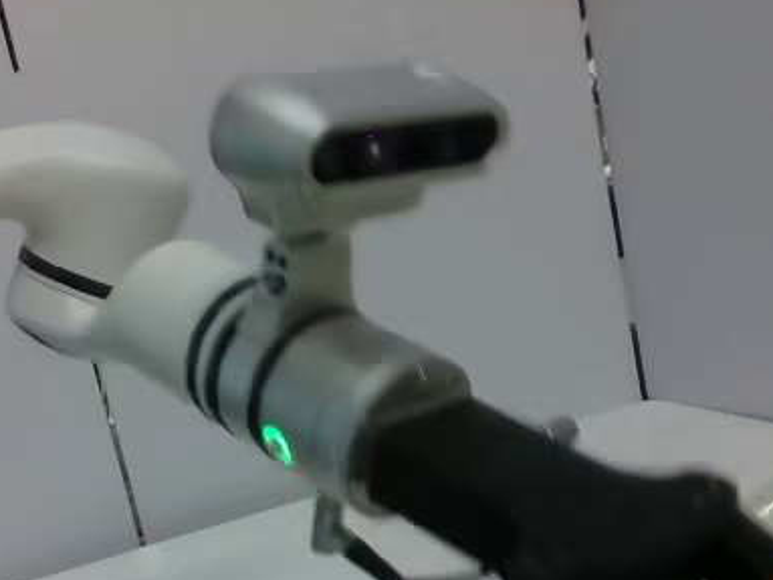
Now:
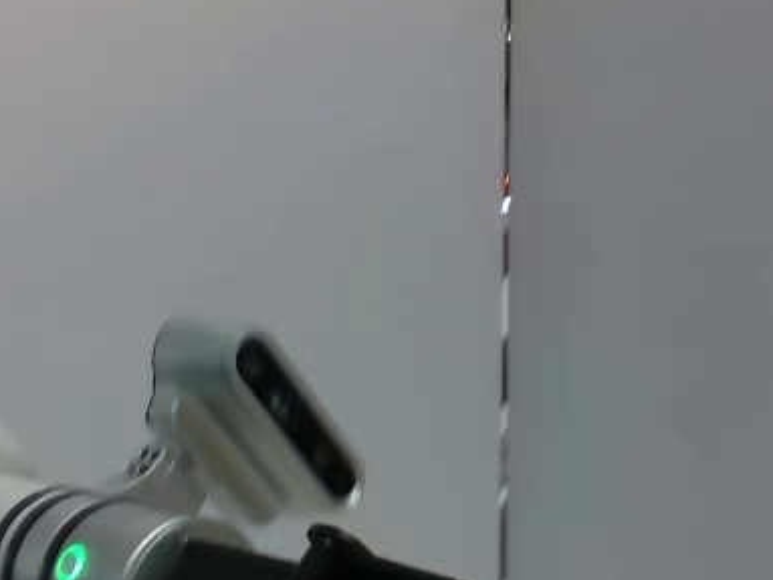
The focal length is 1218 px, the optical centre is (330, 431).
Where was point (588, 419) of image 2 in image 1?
[680, 64]
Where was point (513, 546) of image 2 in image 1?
[625, 218]
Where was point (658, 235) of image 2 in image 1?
out of view
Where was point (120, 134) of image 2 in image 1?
out of view
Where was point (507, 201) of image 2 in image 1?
out of view
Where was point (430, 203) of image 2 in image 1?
out of view
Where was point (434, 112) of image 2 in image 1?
out of view
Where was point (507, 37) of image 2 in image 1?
out of view
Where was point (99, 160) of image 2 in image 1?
out of view
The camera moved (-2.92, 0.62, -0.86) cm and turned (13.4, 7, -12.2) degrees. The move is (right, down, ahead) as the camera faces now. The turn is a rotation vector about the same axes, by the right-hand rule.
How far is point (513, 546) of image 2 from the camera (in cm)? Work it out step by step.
In image 1: (625, 218)
Lens distortion: small
Without the rotation = (625, 218) rotated by (-13.4, -7, 12.2) degrees = (477, 554)
Shift in x = 477 - 513 = -36 px
Pixels from centre = 477 - 330 = 147 px
Depth = (focal length * move right - pixels from centre * move ahead) / shift = (1218 * (-2.92) - 147 * (-0.86)) / (-36) = (-3556.56 - (-126.42)) / (-36) = -3430.14 / (-36) = 95.3 cm
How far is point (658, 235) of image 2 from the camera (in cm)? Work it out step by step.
In image 1: out of view, so can't triangulate
Depth ~ 78.9 cm
